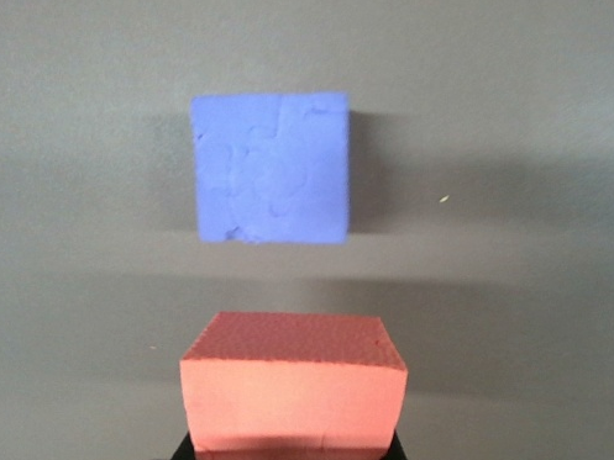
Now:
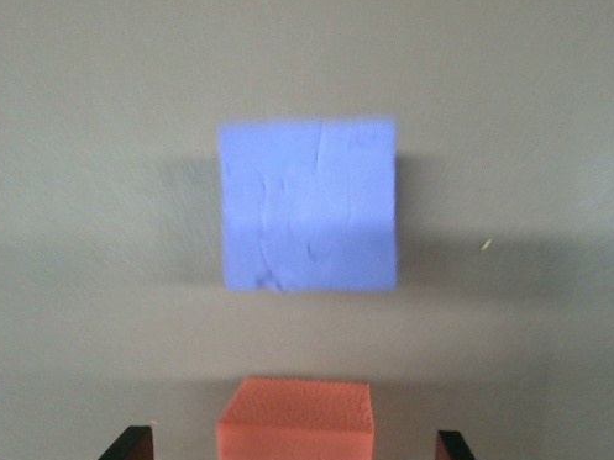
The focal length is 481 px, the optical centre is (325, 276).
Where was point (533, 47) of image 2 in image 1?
[498, 10]
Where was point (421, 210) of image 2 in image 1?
[385, 166]
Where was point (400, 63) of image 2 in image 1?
[370, 24]
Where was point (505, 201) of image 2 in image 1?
[463, 160]
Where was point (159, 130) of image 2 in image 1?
[145, 85]
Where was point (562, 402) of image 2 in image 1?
[504, 342]
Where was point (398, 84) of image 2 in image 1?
[367, 45]
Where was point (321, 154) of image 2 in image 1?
[282, 123]
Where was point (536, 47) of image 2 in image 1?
[502, 10]
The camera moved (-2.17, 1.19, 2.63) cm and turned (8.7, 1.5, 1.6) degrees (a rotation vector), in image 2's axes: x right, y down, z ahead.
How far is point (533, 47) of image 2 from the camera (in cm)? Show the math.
Same point in image 1: (498, 10)
Lens distortion: small
Without the rotation = (498, 10) rotated by (-8.7, -1.5, -1.6) degrees = (467, 96)
Shift in x = 467 - 533 = -66 px
Pixels from centre = 467 - 325 = 142 px
Depth = (focal length × move right - pixels from centre × move ahead) / shift = (481 × (-2.17) - 142 × 2.63) / (-66) = (-1043.77 - 373.46) / (-66) = -1417.23 / (-66) = 21.5 cm
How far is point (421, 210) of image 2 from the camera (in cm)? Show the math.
Same point in image 1: (385, 166)
Lens distortion: small
Without the rotation = (385, 166) rotated by (-8.7, -1.5, -1.6) degrees = (369, 240)
Shift in x = 369 - 421 = -52 px
Pixels from centre = 369 - 325 = 44 px
Depth = (focal length × move right - pixels from centre × move ahead) / shift = (481 × (-2.17) - 44 × 2.63) / (-52) = (-1043.77 - 115.72) / (-52) = -1159.49 / (-52) = 22.3 cm
